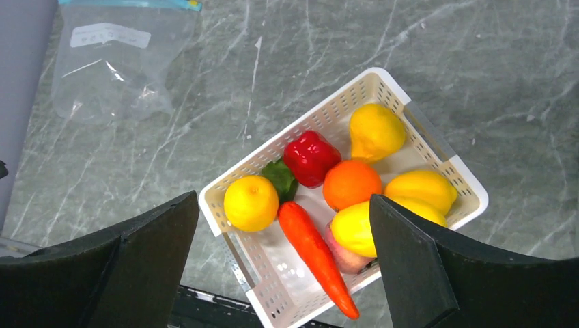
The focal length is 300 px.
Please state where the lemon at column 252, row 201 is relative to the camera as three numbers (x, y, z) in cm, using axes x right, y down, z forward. (-5.5, 5.0, 38.3)
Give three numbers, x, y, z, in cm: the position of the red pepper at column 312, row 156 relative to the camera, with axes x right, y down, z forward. (2.2, -0.7, 36.8)
